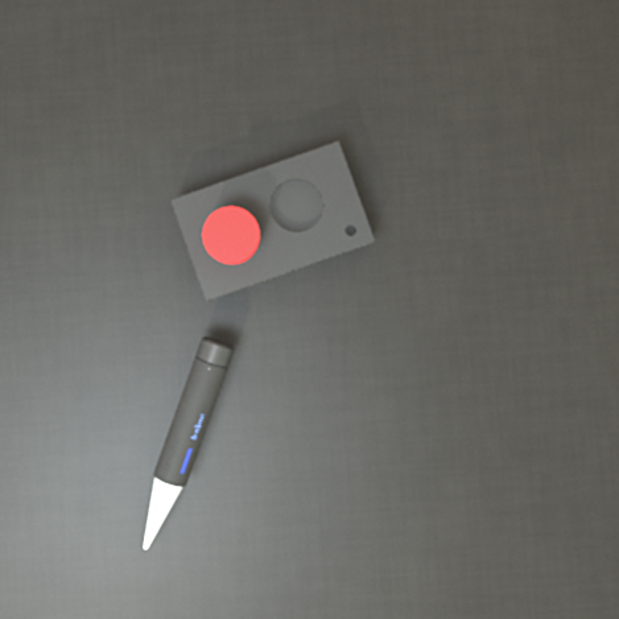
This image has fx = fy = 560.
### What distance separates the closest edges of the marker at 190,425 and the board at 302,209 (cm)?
1.8cm

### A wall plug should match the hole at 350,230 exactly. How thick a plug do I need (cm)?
0.6cm

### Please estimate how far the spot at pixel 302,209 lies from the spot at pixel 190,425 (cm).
12.2cm

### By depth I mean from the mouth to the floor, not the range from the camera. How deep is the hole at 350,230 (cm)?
0.4cm

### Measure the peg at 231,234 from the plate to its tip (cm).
1.3cm

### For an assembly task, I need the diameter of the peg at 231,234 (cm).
2.7cm

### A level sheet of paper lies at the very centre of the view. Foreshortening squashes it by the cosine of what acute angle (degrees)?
5 deg

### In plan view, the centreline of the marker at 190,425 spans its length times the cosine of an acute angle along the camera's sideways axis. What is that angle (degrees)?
71 deg

